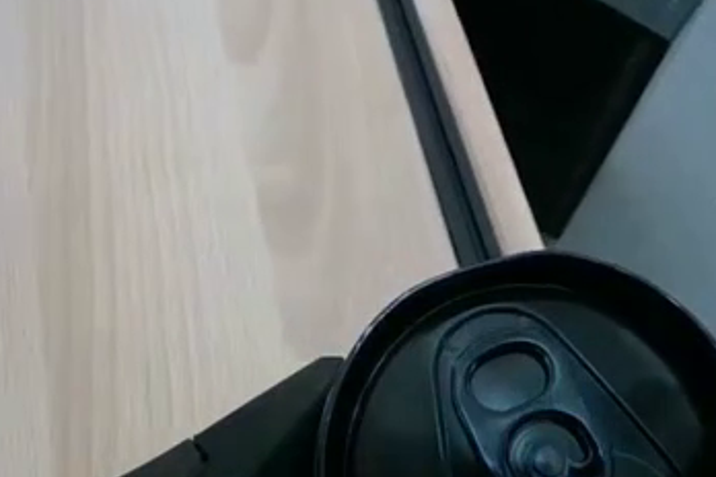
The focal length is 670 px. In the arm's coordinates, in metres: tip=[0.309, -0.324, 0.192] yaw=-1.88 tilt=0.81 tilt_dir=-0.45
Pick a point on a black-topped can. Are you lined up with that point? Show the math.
Black-topped can: pixel (544, 453)
Spot straight below the gripper: (522, 387)
Error right in the picture ~ -0.002 m
Error up in the picture ~ -0.014 m
Picture right, in the arm's axes = (cos(yaw), sin(yaw)) = (cos(-1.88), sin(-1.88)) = (-0.304, -0.953)
Picture up, in the arm's axes = (-sin(yaw), cos(yaw)) = (0.953, -0.304)
Move = error right * picture right + error up * picture up = -0.002 * (-0.304, -0.953) + (-0.014) * (0.953, -0.304) = (-0.013, 0.006) m
Goal = tip + move = (0.309, -0.324) + (-0.013, 0.006) = (0.296, -0.318) m
Length of the move = sqrt((-0.013)**2 + 0.006**2) = 0.014 m
Lined up (within 0.02 m)? 0.014 < 0.02, so yes
